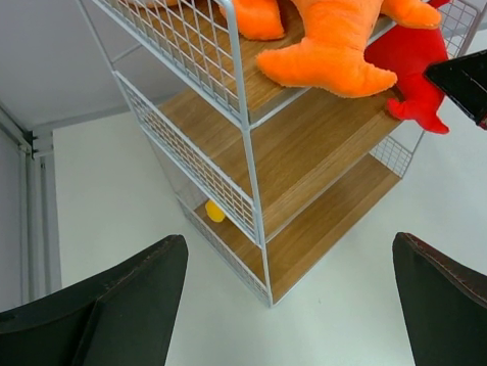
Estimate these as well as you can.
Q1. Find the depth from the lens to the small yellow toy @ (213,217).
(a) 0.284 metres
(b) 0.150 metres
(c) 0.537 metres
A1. c

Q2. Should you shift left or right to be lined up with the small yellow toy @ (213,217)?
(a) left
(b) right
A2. a

